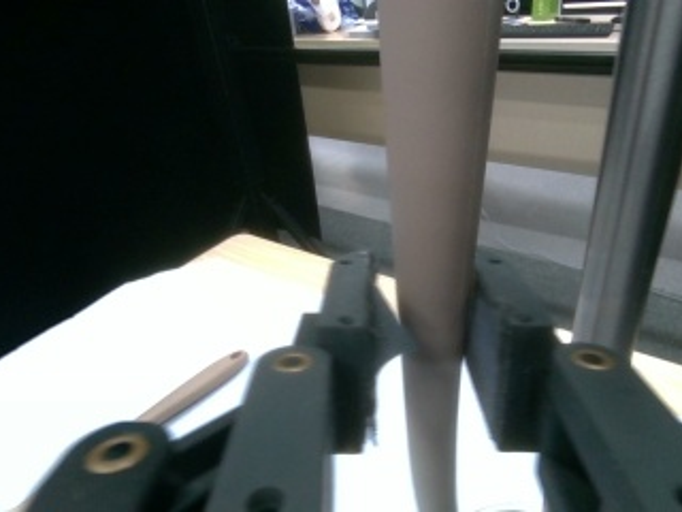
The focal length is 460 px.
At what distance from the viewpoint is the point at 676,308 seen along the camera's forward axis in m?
1.369

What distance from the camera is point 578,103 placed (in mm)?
1386

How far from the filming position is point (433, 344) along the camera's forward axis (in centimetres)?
8.5

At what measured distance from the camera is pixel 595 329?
135mm

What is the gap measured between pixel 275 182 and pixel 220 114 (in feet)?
0.925

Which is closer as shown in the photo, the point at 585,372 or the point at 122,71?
the point at 585,372

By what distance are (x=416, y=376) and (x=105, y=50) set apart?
145.6cm

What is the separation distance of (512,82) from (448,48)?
161.4cm

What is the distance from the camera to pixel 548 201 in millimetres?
2031

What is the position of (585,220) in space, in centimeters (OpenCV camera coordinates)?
(102.0, -14.7, 185.8)

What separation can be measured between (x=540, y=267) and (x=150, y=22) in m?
1.468

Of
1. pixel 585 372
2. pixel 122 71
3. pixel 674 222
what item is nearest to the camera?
pixel 585 372

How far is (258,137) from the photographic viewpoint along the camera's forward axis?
1558 mm

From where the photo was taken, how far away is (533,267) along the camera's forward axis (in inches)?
64.29

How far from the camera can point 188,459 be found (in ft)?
0.208

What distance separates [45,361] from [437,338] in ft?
1.871

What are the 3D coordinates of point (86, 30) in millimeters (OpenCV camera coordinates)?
(-647, -574, 1225)

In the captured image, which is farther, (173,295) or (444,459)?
(173,295)

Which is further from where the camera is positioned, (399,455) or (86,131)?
(86,131)

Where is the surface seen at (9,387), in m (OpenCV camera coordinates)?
(-0.343, 0.136, 0.503)

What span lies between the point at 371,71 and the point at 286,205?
2.009 ft

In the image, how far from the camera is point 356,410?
79mm

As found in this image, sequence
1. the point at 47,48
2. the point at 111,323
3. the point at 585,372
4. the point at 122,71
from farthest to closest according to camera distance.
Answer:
the point at 122,71, the point at 47,48, the point at 111,323, the point at 585,372
